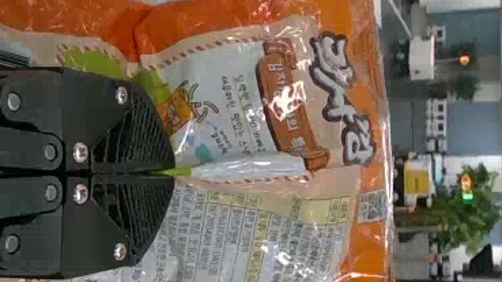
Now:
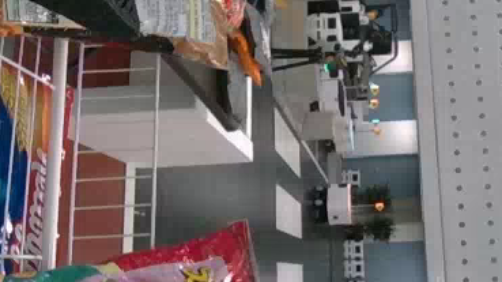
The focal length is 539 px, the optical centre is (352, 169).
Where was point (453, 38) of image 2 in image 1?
out of view
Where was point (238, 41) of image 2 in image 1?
out of view
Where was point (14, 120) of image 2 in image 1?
out of view
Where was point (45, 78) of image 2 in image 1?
out of view
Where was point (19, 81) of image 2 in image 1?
out of view
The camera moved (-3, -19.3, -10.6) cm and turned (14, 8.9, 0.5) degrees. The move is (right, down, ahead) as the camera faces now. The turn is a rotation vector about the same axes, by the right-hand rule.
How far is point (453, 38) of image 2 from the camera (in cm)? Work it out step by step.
Same point in image 1: out of view, so can't triangulate
Estimated depth ≈ 50.3 cm
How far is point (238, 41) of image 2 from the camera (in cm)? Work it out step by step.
Same point in image 1: out of view, so can't triangulate
Estimated depth ≈ 160.4 cm
